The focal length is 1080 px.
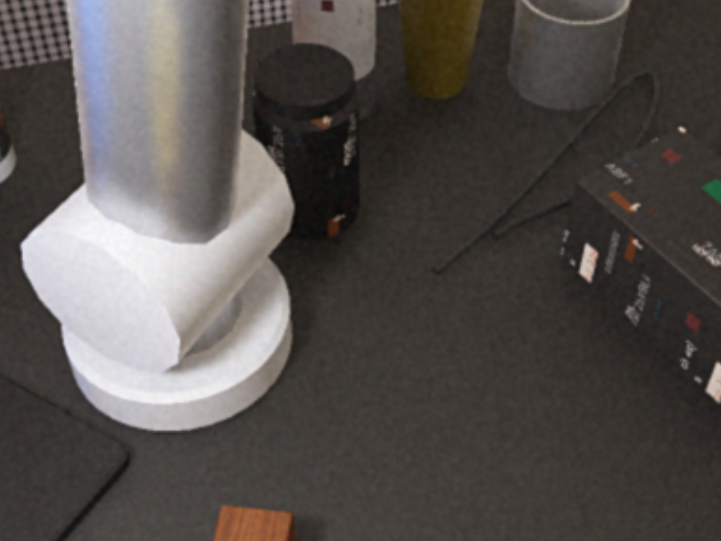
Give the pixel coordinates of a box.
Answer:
(690, 276)

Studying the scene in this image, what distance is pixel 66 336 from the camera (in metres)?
0.636

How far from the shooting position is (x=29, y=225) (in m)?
0.741

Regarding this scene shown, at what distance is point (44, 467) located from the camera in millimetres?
603

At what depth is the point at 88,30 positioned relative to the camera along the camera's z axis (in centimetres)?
44.9

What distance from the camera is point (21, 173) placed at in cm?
77.6

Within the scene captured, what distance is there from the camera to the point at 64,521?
0.582m

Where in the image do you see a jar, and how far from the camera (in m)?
(311, 133), 0.653 m

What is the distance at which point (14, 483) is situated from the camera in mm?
597

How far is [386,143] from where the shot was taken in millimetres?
797
